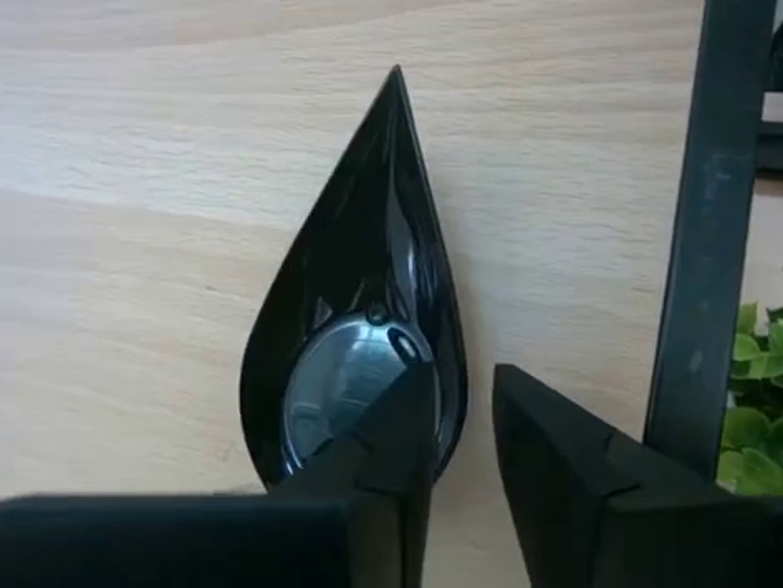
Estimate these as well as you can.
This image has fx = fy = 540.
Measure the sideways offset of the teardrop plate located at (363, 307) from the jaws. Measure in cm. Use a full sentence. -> The left/right gap between the gripper fingers and the teardrop plate located at (363, 307) measures 2.1 centimetres to the left.
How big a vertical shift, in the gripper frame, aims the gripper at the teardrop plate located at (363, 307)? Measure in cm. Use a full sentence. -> The gripper's vertical error to the teardrop plate located at (363, 307), expressed in its own frame, is 1.3 centimetres up.
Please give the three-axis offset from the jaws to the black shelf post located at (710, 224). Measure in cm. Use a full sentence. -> Along the gripper's own axes, the black shelf post located at (710, 224) is offset from the fingertips by 4.0 centimetres to the right, 3.4 centimetres up and 0.7 centimetres back.
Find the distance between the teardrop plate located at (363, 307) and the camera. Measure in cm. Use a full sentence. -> The distance between the lens and the teardrop plate located at (363, 307) is 11.2 centimetres.
